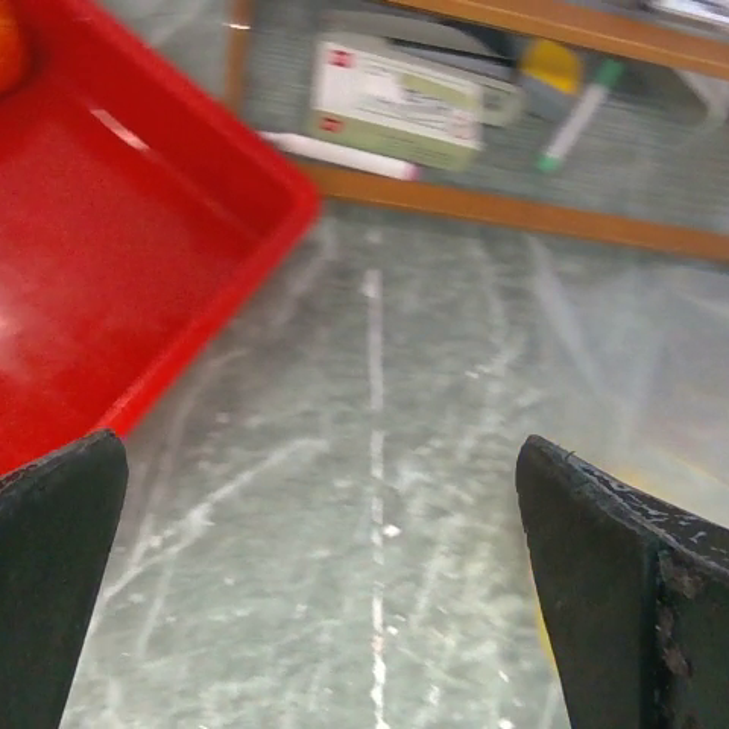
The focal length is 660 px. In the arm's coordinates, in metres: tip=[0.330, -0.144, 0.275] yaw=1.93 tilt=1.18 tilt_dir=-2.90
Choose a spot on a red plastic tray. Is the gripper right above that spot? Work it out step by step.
Red plastic tray: pixel (6, 274)
Spot straight below the gripper: (221, 510)
Offset right in the picture ≈ -0.135 m
Offset up in the picture ≈ 0.135 m
Picture right, in the arm's axes = (cos(yaw), sin(yaw)) = (cos(1.93), sin(1.93)) = (-0.352, 0.936)
Picture up, in the arm's axes = (-sin(yaw), cos(yaw)) = (-0.936, -0.352)
Move = offset right × picture right + offset up × picture up = -0.135 × (-0.352, 0.936) + 0.135 × (-0.936, -0.352) = (-0.079, -0.174) m
New position = tip + move = (0.330, -0.144) + (-0.079, -0.174) = (0.251, -0.318) m
Distance to move = √((-0.079)² + (-0.174)²) = 0.191 m
Lined up (within 0.02 m)? 0.191 ≥ 0.02, so no
